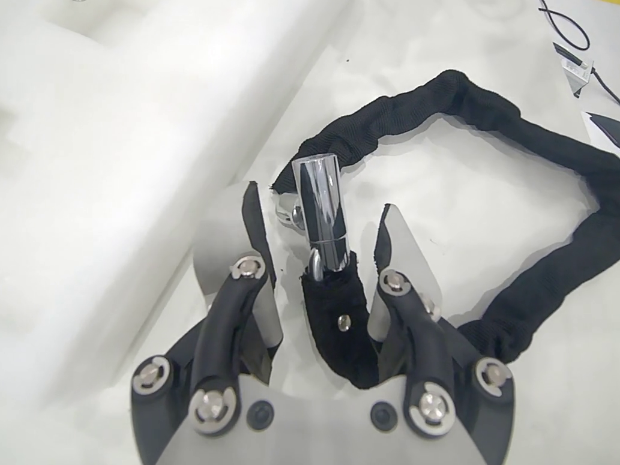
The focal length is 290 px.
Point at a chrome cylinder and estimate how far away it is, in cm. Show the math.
Location: (317, 174)
Opposite edges: (313, 156), (334, 271)
Apparent size = sqrt((334 - 313)^2 + (271 - 156)^2) = 117 px
Actual size ≈ 4.8 cm
Distance from the camera = focal length * actual size / apparent size = 290 * 4.8 / 117 = 11.9 cm
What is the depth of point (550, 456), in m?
0.136
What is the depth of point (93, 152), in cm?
11.6
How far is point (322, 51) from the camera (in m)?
0.196
